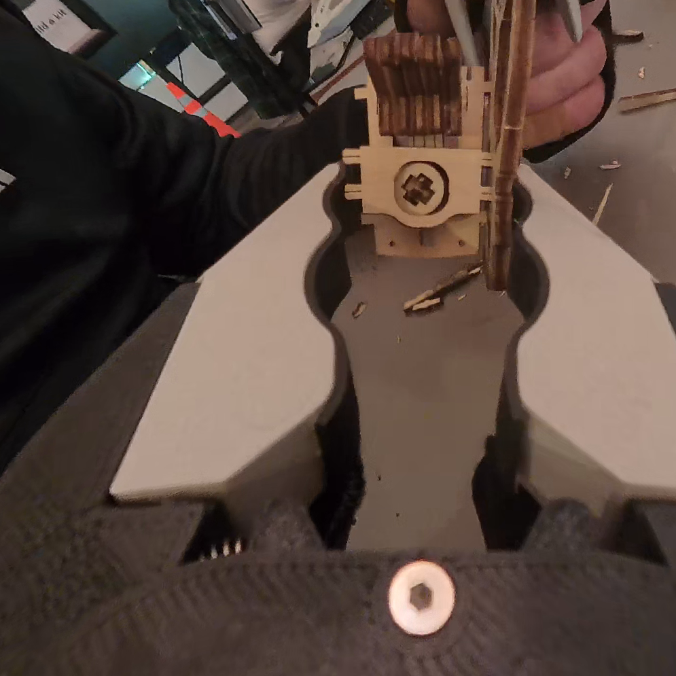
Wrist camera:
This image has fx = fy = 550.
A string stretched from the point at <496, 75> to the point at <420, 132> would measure 0.021 m.
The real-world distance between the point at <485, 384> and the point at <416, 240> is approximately 0.125 m.
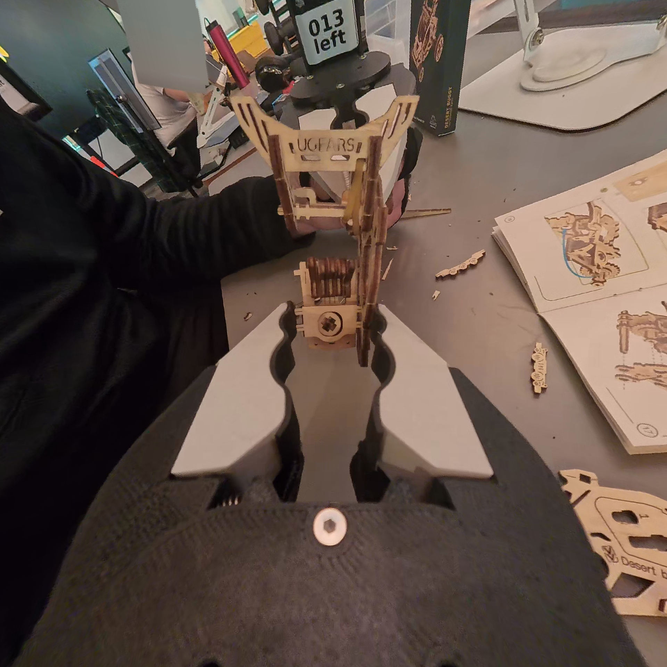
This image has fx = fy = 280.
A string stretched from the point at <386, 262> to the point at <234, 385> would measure 0.217 m.
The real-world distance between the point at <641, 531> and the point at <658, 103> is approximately 0.339 m.
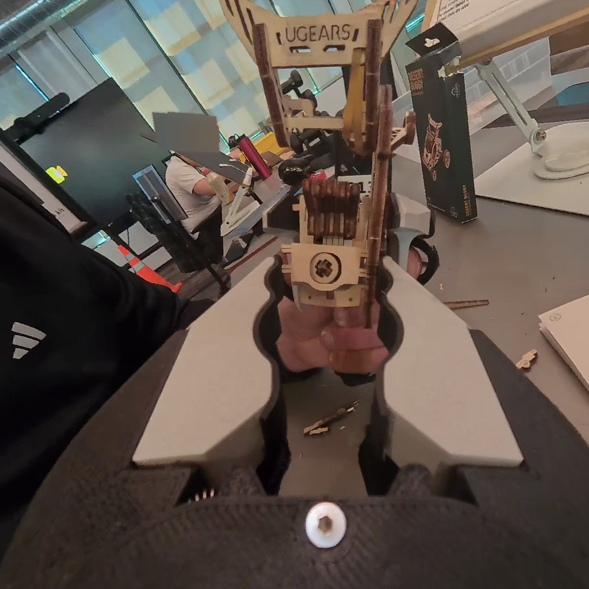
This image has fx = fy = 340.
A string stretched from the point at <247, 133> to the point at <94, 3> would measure 2.076 m.
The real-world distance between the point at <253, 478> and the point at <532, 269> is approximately 0.316 m.
